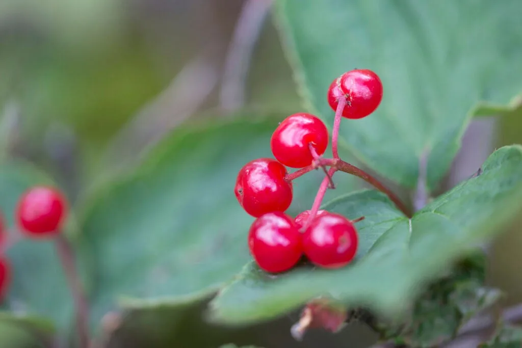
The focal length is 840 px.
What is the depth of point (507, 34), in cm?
16.5
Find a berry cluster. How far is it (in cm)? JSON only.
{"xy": [278, 183], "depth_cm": 12.8}
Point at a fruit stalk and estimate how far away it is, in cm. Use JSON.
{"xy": [337, 127], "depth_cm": 12.6}
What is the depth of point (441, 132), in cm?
16.1
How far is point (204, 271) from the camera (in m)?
0.19
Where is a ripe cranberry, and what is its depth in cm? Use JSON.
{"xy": [275, 242], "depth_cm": 12.1}
